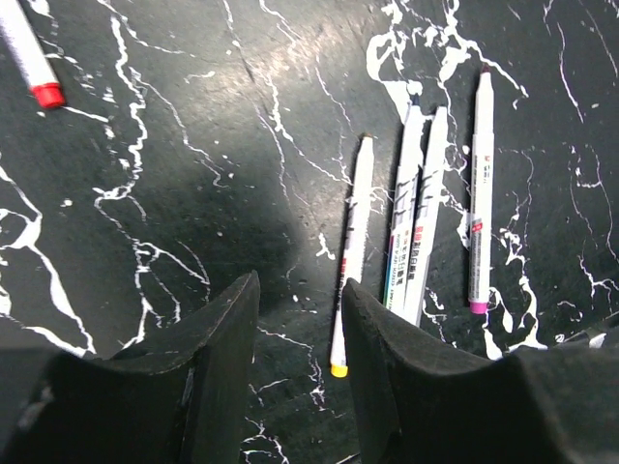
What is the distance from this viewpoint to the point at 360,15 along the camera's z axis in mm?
175

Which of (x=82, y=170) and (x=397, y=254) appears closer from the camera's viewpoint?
(x=82, y=170)

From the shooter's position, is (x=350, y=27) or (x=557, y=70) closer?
(x=350, y=27)

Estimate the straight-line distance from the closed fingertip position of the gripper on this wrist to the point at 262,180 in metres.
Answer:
0.06

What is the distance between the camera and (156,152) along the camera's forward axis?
0.571 feet

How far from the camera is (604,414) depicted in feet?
0.10

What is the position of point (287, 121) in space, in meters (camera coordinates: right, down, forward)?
(-0.007, -0.054, 0.181)

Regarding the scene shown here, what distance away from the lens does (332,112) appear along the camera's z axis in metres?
0.18

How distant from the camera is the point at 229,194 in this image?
18.4 cm

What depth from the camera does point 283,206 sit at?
19.0 cm

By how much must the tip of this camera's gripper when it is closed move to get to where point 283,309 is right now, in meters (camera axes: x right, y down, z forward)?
(-0.008, 0.021, 0.054)

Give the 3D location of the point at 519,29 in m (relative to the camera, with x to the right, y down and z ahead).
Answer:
(0.110, -0.104, 0.190)

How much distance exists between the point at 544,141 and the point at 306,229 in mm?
140

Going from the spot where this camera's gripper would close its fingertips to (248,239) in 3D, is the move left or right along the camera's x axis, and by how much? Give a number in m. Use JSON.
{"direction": "left", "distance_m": 0.026}

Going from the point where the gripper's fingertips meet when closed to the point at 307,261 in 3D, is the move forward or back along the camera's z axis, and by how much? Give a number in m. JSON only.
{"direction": "forward", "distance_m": 0.050}

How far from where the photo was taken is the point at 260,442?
22.0cm

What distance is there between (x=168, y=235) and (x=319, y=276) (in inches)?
3.12

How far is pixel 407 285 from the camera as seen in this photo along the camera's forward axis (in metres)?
0.20

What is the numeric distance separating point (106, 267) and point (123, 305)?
2.1cm

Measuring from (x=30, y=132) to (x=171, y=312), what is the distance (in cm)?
10.3

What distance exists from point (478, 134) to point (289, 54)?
102 millimetres

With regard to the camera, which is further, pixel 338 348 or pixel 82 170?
pixel 338 348

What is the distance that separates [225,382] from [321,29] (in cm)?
15.7

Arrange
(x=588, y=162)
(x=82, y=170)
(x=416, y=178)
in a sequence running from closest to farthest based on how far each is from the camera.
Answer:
(x=82, y=170), (x=416, y=178), (x=588, y=162)

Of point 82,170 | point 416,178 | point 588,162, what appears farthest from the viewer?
point 588,162

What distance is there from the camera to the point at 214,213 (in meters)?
0.18

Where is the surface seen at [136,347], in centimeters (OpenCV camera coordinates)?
(-3.4, 2.3, 7.8)
